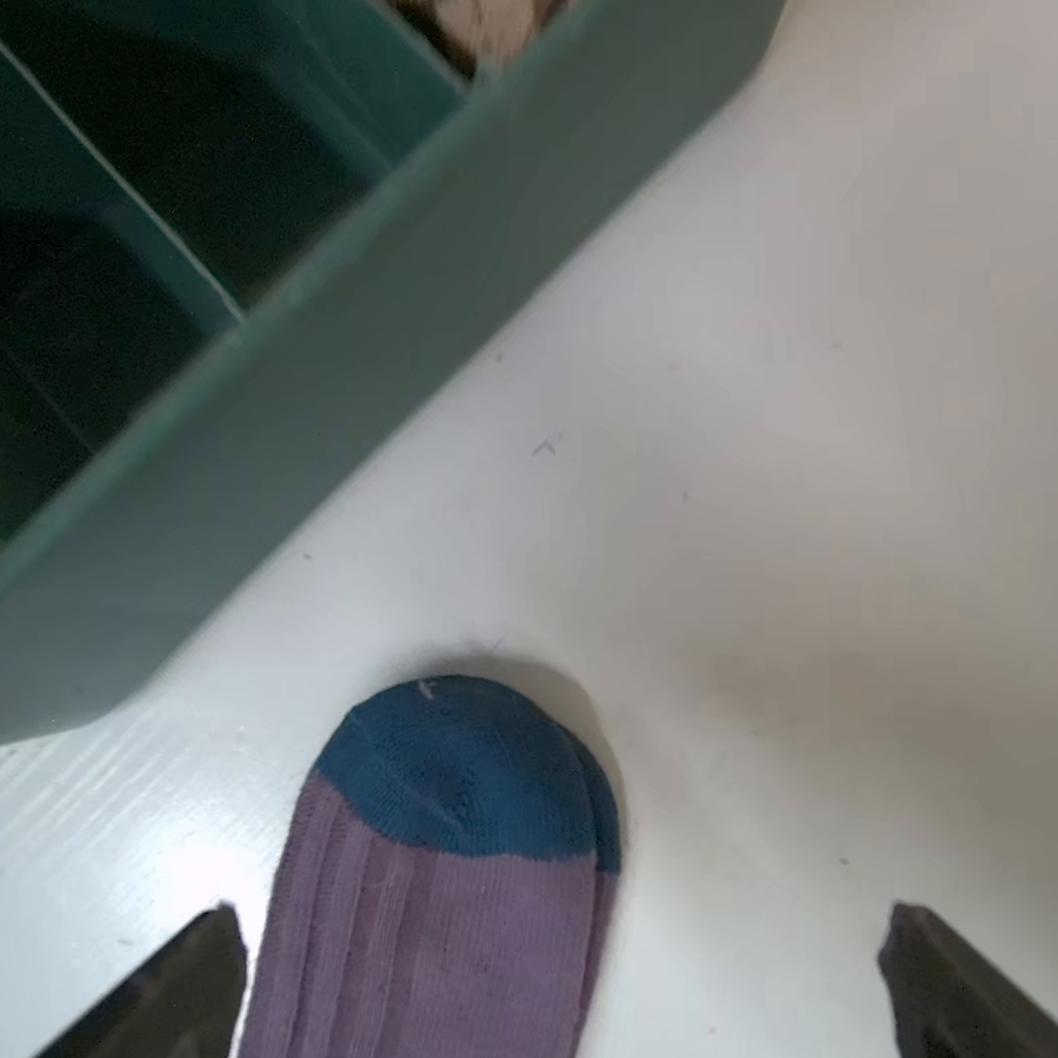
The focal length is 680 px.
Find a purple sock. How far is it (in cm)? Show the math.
Position in the image: (441, 897)
Edge pixels: (268, 915), (590, 989)
Apparent size = √((590 − 268)² + (989 − 915)²) = 330 px
True size ≈ 8.6 cm
Depth = focal length × true size ÷ apparent size = 680 × 8.6 ÷ 330 = 17.7 cm
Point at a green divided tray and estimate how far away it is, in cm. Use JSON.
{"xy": [31, 263], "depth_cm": 19.7}
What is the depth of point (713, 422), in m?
0.20
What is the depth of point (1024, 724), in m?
0.18
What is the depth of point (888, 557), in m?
0.19
